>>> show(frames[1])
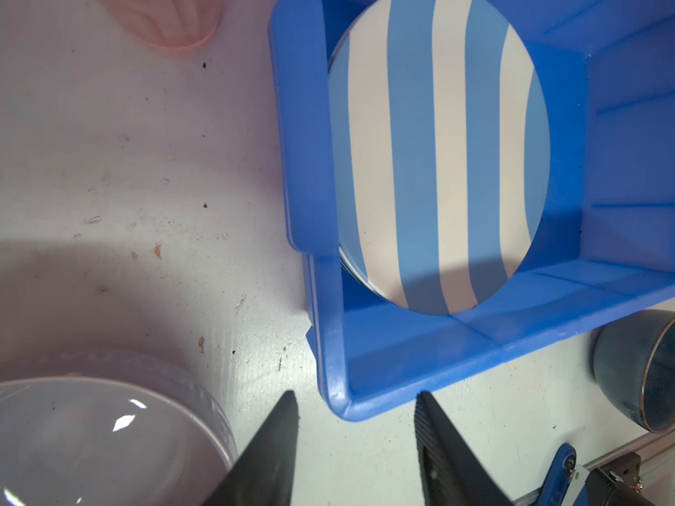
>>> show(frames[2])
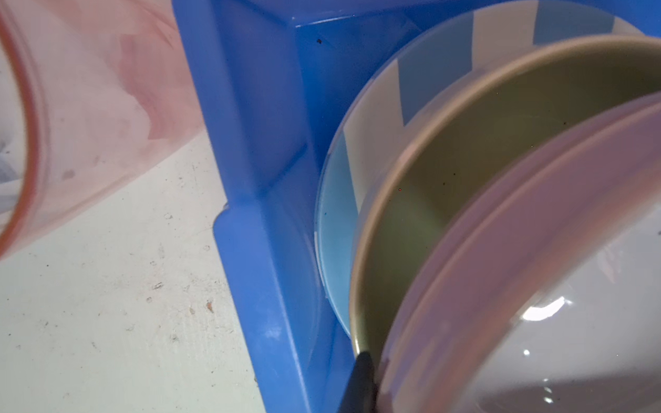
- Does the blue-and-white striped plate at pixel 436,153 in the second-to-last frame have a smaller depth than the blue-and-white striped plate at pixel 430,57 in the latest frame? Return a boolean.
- false
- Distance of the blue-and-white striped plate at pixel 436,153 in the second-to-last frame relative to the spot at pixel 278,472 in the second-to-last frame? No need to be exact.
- around 0.18 meters
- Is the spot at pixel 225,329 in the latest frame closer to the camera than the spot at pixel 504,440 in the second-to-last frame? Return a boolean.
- true
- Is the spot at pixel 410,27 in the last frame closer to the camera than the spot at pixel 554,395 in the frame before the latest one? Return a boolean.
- true
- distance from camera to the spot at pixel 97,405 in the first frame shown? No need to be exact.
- around 0.19 meters
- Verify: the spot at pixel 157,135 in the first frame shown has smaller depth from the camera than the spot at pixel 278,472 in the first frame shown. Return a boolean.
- false
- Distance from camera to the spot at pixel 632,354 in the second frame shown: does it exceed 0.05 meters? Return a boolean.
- true
